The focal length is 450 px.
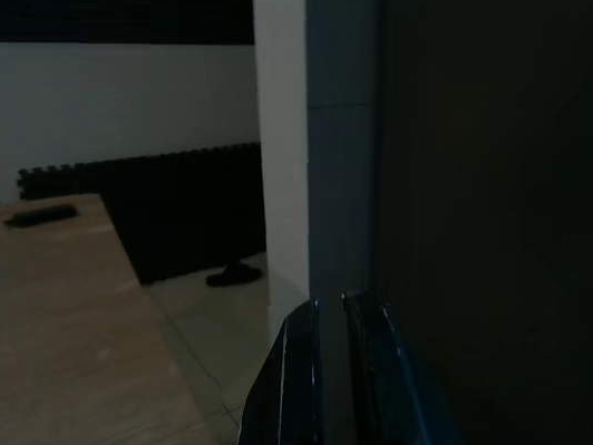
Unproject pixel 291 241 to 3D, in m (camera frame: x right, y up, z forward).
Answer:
(-0.008, -0.034, 0.792)

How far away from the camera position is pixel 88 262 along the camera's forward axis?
486mm

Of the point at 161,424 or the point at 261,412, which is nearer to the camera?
the point at 261,412

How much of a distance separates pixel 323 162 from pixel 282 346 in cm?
65.1

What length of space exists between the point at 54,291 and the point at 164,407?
0.22 m

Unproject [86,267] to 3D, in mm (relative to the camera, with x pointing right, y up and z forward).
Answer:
(-225, -48, 476)

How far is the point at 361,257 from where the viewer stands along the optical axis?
81.8 centimetres

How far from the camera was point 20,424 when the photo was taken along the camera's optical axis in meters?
0.26

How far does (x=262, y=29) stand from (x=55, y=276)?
1.657 feet

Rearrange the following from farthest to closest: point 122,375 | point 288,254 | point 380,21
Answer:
point 288,254
point 380,21
point 122,375

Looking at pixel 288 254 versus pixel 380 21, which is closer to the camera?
pixel 380 21

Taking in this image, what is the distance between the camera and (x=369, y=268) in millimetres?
834

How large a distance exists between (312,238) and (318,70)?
26.8cm

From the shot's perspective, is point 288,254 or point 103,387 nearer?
point 103,387

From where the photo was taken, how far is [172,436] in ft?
0.81

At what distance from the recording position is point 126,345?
0.33 m

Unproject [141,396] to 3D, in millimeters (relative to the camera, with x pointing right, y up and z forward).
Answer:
(-96, -108, 278)

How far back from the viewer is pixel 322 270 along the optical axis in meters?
0.78

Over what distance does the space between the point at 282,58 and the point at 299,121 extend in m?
0.10

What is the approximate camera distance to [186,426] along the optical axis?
252 millimetres

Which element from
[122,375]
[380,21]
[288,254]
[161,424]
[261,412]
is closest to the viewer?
[261,412]

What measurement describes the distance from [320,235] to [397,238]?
129 millimetres

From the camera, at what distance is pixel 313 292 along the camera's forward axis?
0.78 metres
